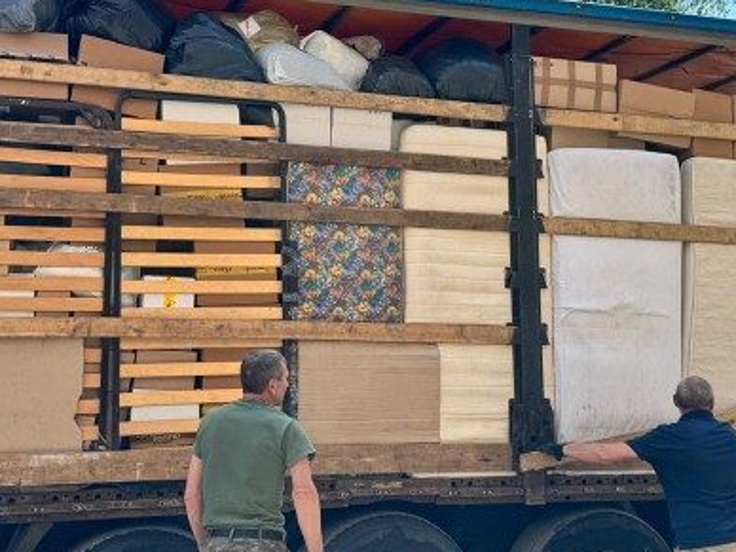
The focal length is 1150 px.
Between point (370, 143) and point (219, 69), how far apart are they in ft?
2.75

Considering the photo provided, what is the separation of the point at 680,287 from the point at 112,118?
124 inches

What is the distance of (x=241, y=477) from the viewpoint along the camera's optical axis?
14.6 feet

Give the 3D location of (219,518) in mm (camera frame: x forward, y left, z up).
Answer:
(4460, 579, -943)

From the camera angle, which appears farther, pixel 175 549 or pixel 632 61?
pixel 632 61

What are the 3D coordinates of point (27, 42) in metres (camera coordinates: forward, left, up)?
(5.23, 1.56, 1.07)

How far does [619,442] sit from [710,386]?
521 millimetres

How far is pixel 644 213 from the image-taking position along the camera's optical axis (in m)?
6.25

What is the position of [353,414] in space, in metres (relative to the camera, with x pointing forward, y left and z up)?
(5.52, 0.07, -0.66)

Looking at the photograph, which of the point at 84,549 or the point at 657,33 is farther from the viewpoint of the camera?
the point at 657,33

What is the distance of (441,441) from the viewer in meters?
5.71

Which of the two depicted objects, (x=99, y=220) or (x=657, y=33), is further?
(x=657, y=33)

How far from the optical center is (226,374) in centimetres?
538

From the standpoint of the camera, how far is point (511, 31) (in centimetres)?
623

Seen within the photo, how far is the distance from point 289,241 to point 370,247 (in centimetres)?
42

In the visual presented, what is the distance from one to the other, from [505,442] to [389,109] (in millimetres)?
1782

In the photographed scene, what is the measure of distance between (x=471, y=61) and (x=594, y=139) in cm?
83

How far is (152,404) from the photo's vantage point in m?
5.21

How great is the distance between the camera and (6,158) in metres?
5.06

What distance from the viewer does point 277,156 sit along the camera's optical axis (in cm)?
551

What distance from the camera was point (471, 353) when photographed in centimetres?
581
